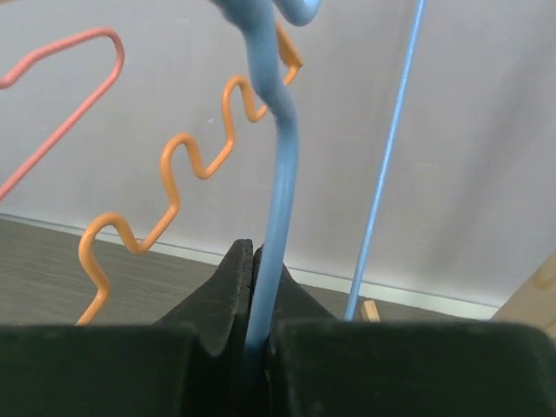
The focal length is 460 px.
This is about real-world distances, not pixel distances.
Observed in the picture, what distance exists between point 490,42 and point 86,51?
1.056ft

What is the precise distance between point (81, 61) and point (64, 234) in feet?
1.009

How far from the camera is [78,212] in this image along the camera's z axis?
1.988 feet

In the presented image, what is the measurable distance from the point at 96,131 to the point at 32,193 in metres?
0.197

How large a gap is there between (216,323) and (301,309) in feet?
0.056

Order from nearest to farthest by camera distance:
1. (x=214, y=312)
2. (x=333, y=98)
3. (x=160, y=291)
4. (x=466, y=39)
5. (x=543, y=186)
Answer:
(x=214, y=312) → (x=466, y=39) → (x=333, y=98) → (x=543, y=186) → (x=160, y=291)

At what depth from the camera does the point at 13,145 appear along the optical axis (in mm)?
518

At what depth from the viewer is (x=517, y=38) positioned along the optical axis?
1.000ft

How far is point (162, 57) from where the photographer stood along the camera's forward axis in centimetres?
37.8

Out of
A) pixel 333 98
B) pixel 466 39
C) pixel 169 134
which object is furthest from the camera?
pixel 169 134

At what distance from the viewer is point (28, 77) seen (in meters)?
0.427

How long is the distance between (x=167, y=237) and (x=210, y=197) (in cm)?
12.5

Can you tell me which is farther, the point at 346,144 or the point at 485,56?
the point at 346,144

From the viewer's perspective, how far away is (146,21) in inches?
13.87

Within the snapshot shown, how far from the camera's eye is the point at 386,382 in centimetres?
3.2

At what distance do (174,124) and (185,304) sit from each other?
36.9 cm

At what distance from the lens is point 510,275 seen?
20.17 inches

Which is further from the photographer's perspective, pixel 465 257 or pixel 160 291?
pixel 160 291

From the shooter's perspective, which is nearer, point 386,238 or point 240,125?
point 240,125

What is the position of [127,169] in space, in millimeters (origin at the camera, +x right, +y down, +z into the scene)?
(-170, -44, 509)

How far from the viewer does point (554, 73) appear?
0.319m

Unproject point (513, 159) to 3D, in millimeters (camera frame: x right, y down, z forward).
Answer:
(195, -41, 386)

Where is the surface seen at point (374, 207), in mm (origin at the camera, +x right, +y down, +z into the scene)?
(92, -1, 447)
